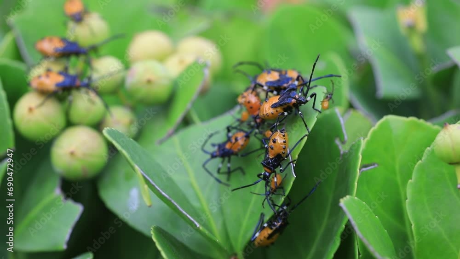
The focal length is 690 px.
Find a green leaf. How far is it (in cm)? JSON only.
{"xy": [159, 182], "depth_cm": 9.4}
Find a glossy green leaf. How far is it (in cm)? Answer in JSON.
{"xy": [44, 212], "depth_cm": 11.4}
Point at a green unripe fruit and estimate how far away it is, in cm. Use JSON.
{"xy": [79, 153], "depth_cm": 11.2}
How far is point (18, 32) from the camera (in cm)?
13.0
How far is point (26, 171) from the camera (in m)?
0.122
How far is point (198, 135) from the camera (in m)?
0.115
